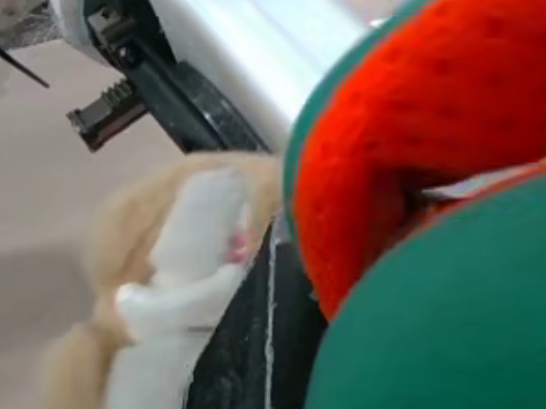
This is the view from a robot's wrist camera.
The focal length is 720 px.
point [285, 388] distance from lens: 0.066 m
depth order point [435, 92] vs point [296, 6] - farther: Point [296, 6]
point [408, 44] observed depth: 0.060 m
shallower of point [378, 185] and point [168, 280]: Point [378, 185]
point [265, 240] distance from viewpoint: 0.076 m
